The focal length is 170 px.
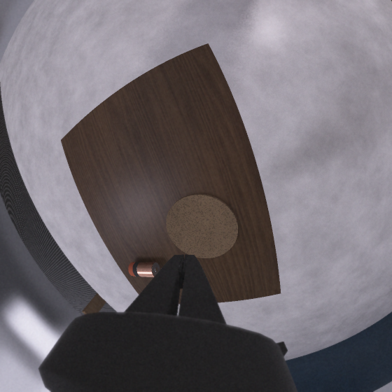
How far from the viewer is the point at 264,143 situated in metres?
0.173

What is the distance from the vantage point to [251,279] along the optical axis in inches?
9.39

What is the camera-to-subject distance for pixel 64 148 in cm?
24.0

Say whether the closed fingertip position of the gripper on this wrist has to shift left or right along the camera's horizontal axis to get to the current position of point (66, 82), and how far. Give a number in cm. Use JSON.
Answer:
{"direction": "left", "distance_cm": 22.1}

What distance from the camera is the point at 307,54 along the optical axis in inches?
4.78

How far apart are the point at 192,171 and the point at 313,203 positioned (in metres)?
0.157

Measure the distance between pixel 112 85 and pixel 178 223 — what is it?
21.5 centimetres

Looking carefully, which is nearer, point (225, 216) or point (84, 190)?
point (225, 216)

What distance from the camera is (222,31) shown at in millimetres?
135

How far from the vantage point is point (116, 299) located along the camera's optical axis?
362 mm

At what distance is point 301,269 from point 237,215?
14.1 cm

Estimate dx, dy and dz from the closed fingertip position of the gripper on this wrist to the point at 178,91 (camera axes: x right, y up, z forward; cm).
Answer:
(-1.1, 17.1, 5.0)

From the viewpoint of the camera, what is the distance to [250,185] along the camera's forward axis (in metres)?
0.193

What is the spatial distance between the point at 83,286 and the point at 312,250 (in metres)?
2.932

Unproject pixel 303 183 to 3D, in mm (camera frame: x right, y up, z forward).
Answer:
(126, 15, 176)

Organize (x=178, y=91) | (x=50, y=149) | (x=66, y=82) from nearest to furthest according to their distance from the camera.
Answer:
(x=178, y=91) → (x=66, y=82) → (x=50, y=149)

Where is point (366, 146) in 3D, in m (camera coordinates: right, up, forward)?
(0.217, 0.063, 0.136)

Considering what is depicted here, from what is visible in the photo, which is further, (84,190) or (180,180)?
(84,190)

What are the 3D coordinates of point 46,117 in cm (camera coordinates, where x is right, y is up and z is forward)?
(-30.1, 15.7, 22.9)

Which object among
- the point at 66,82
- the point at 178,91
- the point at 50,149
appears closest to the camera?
the point at 178,91

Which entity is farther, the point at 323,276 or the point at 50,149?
the point at 50,149

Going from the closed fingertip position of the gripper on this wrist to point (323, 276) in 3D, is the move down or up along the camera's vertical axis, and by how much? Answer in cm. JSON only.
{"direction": "down", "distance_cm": 8.2}

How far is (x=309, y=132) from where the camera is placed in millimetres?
156

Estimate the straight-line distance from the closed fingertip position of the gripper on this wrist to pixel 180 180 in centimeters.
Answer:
11.2

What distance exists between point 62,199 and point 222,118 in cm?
33.5

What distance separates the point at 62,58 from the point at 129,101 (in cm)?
21.6

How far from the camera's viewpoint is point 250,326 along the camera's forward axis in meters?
0.287
